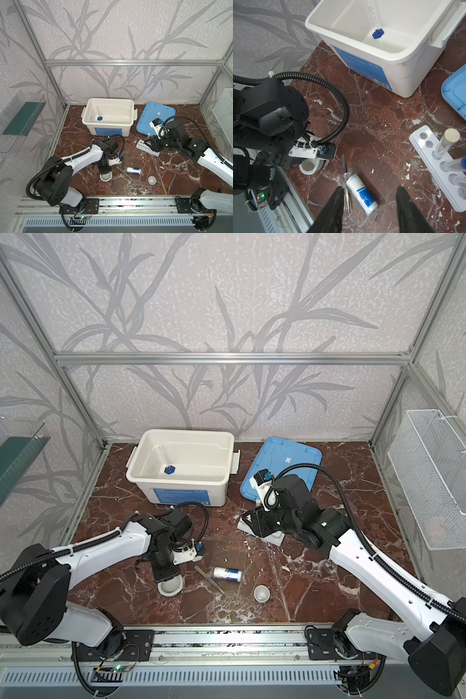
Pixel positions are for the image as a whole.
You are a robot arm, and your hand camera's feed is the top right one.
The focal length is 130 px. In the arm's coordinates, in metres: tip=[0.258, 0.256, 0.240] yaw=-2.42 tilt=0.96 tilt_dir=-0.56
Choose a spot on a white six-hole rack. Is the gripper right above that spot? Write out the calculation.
White six-hole rack: pixel (424, 139)
Where the gripper would land: (406, 185)
Offset right in the image ≈ 0.052 m
Offset up in the image ≈ 0.078 m
Image right, in the arm's axes = (cos(yaw), sin(yaw)) = (cos(-2.42), sin(-2.42)) = (-0.751, -0.661)
Image up, in the arm's axes = (-sin(yaw), cos(yaw)) = (0.661, -0.751)
Move = offset right * image right + offset up * image up = 0.052 * (-0.751, -0.661) + 0.078 * (0.661, -0.751) = (0.013, -0.093) m
New position = tip + move = (0.258, 0.256) + (0.013, -0.093) = (0.271, 0.163) m
Distance to move = sqrt(0.013^2 + (-0.093)^2) = 0.094 m
Lined up (within 0.02 m)? 0.094 >= 0.02, so no
